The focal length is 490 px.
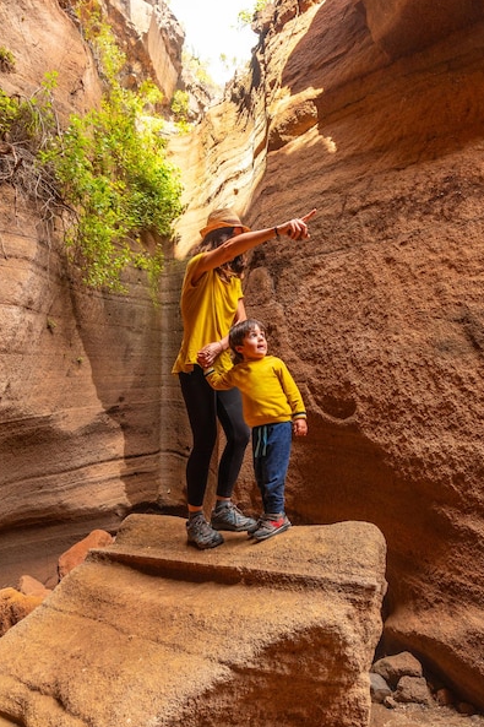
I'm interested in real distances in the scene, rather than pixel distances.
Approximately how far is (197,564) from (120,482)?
278 centimetres

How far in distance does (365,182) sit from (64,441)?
135 inches

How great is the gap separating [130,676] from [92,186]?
408 centimetres

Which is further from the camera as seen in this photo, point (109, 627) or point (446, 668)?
point (446, 668)

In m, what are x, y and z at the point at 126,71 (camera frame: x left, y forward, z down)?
(1.97, 8.38, -5.00)

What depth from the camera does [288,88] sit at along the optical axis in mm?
4895

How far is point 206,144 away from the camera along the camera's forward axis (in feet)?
22.4

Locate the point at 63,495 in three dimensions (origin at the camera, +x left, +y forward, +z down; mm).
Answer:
(1649, 4549, 1219)

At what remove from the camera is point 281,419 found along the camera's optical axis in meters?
2.50

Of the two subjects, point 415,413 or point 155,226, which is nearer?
point 415,413

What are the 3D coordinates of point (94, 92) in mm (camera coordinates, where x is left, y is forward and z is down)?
(1708, 5683, -3145)

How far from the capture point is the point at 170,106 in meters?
9.33

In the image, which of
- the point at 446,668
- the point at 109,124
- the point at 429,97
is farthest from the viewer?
the point at 109,124

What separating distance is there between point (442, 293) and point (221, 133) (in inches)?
185

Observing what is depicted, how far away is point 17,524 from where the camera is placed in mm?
4357

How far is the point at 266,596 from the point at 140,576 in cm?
85

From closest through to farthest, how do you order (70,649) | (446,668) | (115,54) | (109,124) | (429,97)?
(70,649) → (446,668) → (429,97) → (109,124) → (115,54)

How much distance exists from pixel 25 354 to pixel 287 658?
10.5 feet

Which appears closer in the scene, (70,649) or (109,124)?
(70,649)

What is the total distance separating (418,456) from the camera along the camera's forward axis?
3009 millimetres

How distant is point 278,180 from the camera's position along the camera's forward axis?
14.7ft

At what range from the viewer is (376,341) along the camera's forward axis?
3.32m

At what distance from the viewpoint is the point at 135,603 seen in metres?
2.37
